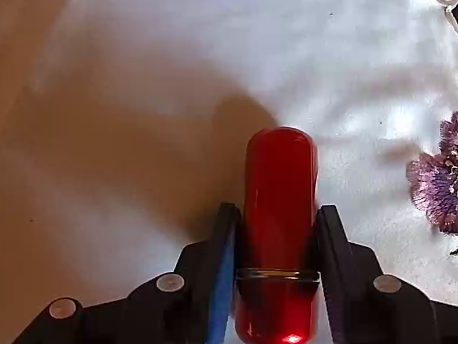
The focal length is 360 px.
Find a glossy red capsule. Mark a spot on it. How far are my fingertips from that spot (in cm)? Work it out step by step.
Where the fingertips would meet: at (279, 219), depth ~ 12.9 cm
Glossy red capsule: at (276, 280), depth ~ 10.1 cm
Ahead = object depth - fingertip depth = 10.1 - 12.9 = -2.8 cm
Right of the fingertips ~ -0.1 cm
Down from the fingertips ~ 1.2 cm
Straight-line distance = sqrt(ahead**2 + right**2 + down**2) = sqrt((-2.8)**2 + (-0.1)**2 + 1.2**2) = 3.0 cm
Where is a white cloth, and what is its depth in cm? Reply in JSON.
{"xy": [134, 17], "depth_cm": 15.0}
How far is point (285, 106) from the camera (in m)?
0.146
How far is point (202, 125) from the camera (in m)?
0.136
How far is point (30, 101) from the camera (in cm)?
12.4
